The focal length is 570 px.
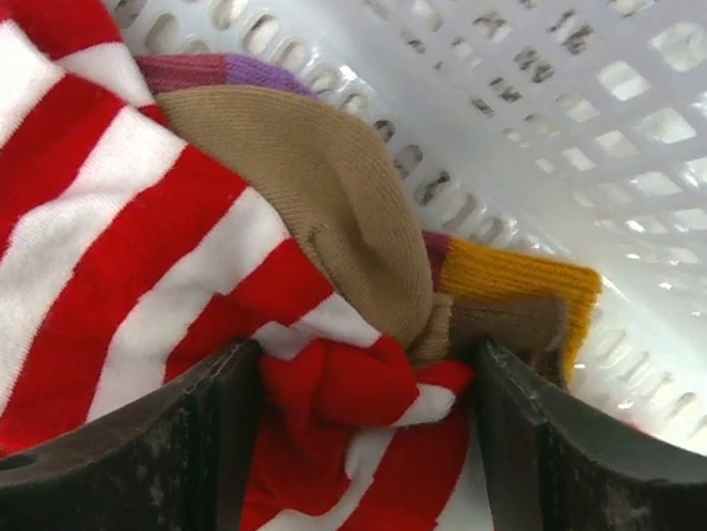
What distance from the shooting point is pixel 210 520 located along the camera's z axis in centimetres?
9.4

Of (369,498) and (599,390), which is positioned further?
(599,390)

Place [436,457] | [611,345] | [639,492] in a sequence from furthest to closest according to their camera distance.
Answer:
1. [611,345]
2. [436,457]
3. [639,492]

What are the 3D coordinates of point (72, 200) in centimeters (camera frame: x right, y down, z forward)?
(-5.9, -1.3, 12.2)

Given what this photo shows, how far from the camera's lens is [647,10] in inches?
2.96

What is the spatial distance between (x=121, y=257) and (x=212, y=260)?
0.062ft

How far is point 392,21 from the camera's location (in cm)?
12.8

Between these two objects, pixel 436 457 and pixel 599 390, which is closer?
pixel 436 457

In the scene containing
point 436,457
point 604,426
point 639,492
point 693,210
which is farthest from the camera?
point 436,457

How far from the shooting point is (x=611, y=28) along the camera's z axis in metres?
0.083

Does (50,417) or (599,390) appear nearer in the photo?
(50,417)

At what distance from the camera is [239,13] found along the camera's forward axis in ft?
0.456

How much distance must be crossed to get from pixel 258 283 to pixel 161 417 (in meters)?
0.043

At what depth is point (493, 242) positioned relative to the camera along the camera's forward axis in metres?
0.149

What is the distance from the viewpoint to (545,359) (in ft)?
0.443

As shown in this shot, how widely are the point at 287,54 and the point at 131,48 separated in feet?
0.120

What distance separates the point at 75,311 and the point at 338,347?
0.188 feet

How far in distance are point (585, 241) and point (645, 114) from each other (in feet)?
0.181

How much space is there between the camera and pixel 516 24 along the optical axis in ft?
0.325

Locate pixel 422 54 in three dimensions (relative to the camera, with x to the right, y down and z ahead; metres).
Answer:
(0.016, -0.048, 0.129)

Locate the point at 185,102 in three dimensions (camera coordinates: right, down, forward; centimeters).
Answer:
(-3.7, -3.6, 12.8)

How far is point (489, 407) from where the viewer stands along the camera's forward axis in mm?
97

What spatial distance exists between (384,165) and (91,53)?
6.6 cm
